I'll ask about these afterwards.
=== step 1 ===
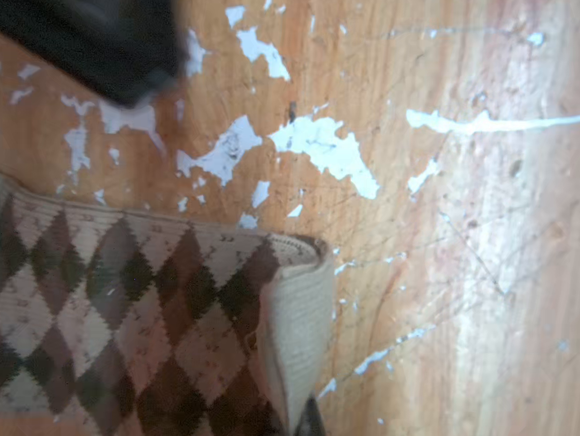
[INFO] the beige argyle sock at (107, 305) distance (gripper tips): 7.4 centimeters
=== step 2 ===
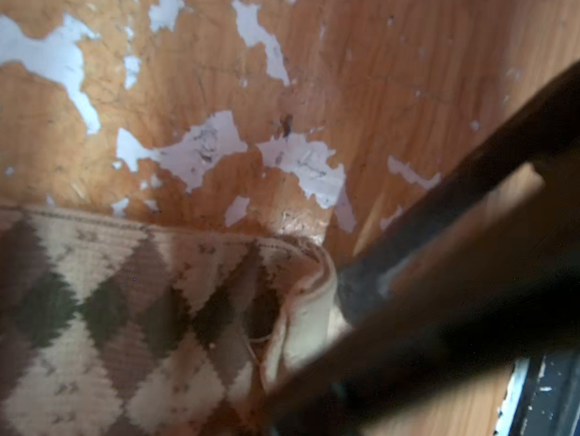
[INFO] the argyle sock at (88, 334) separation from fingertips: 5.9 centimeters
